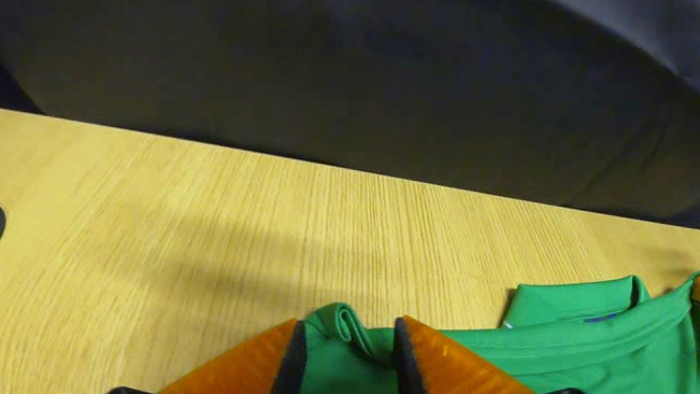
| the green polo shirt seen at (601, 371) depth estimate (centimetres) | 14.5 |
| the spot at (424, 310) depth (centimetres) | 17.4 |
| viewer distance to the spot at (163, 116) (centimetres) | 23.0 |
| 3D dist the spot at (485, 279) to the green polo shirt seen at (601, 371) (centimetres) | 11.3 |
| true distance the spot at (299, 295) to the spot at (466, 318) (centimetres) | 9.3 |
